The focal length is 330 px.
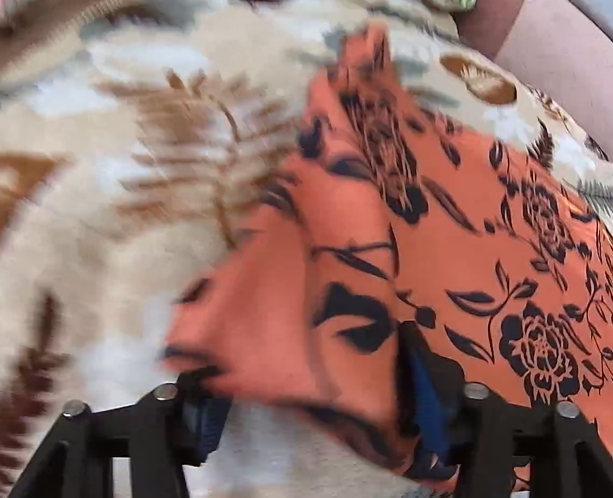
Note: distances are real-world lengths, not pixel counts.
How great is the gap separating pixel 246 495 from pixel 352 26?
41.6cm

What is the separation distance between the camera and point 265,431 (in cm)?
12.2

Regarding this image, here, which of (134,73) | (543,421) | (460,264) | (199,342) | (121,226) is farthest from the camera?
(134,73)

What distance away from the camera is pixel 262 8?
28.9 centimetres

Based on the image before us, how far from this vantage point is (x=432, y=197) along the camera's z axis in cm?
19.1

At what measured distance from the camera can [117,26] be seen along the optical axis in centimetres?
22.8

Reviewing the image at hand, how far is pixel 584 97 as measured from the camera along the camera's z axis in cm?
40.8

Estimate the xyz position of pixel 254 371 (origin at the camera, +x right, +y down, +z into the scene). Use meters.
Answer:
(-0.015, 0.036, 0.091)

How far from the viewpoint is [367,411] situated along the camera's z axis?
8.8 centimetres

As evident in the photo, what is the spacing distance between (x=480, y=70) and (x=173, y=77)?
40.7 centimetres

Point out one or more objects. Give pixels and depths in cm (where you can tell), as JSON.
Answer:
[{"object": "pink bolster", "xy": [588, 68]}, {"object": "leaf-patterned blanket", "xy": [51, 207], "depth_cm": 13.9}]

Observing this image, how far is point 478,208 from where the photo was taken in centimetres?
20.2

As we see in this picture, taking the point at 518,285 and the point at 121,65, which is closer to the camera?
the point at 518,285

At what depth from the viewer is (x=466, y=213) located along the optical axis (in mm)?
194

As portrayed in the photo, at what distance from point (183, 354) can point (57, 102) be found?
8.38 inches

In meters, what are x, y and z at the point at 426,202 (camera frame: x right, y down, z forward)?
(0.072, -0.028, 0.187)

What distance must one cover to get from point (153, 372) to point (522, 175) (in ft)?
0.989

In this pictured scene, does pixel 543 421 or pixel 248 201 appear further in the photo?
pixel 248 201
